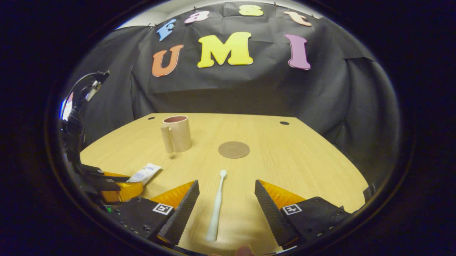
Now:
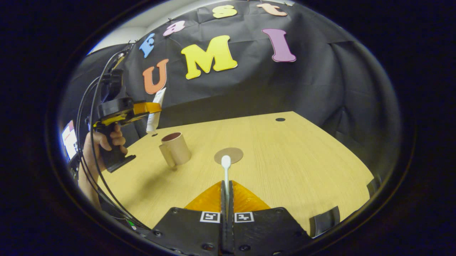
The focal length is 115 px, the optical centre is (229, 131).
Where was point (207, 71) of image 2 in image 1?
[221, 63]
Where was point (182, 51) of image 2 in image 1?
[200, 39]
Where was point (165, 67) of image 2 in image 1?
[178, 52]
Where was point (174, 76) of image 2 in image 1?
[185, 62]
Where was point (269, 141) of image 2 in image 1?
[275, 141]
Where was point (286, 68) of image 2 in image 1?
[299, 74]
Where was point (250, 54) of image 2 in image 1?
[267, 54]
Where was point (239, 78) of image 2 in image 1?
[252, 76]
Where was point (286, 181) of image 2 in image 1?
[295, 180]
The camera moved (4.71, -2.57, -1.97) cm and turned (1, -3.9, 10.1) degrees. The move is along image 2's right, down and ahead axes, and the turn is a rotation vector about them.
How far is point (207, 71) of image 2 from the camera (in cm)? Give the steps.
Match in image 1: (221, 63)
Lens distortion: too large to triangulate
Depth by eye ≈ 62.6 cm
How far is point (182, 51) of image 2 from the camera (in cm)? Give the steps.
Match in image 1: (200, 39)
Lens distortion: too large to triangulate
Depth by eye ≈ 59.8 cm
